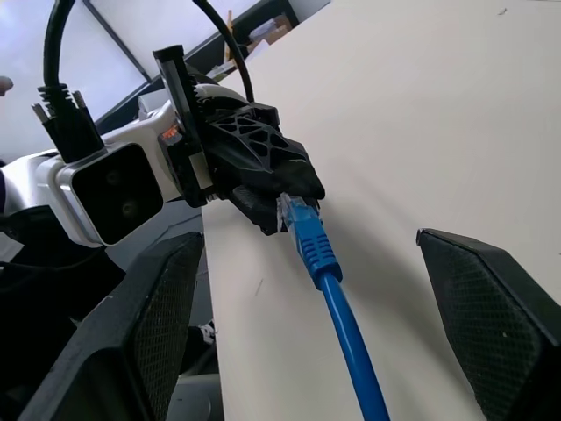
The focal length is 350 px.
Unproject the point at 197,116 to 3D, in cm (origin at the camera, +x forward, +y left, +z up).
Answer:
(17.3, 3.9, 4.7)

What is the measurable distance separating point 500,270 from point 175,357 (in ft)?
0.229

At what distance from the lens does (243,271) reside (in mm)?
283

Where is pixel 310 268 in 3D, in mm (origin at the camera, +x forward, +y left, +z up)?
(109, -11, -19)

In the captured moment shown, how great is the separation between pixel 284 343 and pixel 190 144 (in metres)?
0.133

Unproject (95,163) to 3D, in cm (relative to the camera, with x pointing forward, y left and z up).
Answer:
(16.1, 8.5, 2.2)

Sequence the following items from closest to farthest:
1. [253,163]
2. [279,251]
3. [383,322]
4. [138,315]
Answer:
[138,315] → [253,163] → [383,322] → [279,251]

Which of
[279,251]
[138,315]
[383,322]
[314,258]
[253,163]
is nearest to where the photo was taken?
[138,315]

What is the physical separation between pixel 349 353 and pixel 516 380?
0.037 m

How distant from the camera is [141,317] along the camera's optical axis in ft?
0.199

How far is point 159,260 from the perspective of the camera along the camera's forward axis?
75mm

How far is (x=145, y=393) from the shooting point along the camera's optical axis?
0.062m

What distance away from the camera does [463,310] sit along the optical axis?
0.078 metres

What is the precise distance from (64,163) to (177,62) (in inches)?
2.87

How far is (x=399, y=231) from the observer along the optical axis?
229 millimetres

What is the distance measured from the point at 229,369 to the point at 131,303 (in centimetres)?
18.6

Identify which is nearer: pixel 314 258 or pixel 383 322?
pixel 314 258

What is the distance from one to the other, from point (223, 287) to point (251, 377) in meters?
0.086

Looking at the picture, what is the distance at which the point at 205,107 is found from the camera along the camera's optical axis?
0.629ft

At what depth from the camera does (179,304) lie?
3.08 inches

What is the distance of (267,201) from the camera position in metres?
0.155

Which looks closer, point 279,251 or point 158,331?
point 158,331
